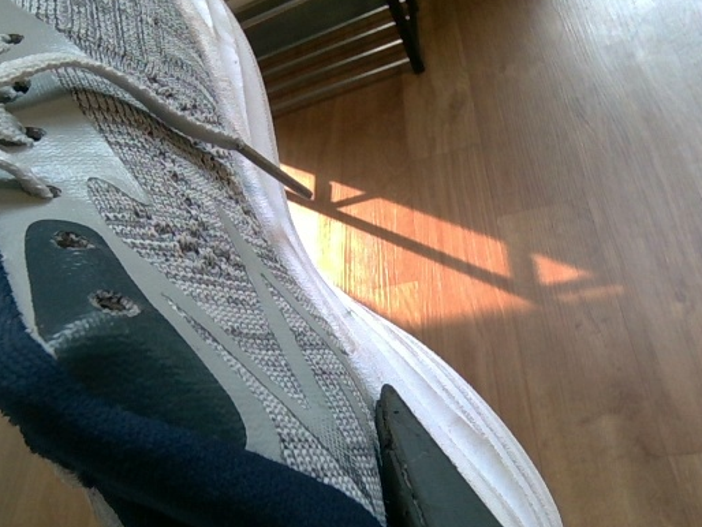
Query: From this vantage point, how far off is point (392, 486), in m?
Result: 0.073 meters
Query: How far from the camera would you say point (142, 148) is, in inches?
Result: 3.9 inches
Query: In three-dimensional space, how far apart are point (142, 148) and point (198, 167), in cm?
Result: 1.3 centimeters
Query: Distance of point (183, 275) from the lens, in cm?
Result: 8.0 centimeters
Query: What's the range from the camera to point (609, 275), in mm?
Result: 588 millimeters
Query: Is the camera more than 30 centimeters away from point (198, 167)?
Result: No
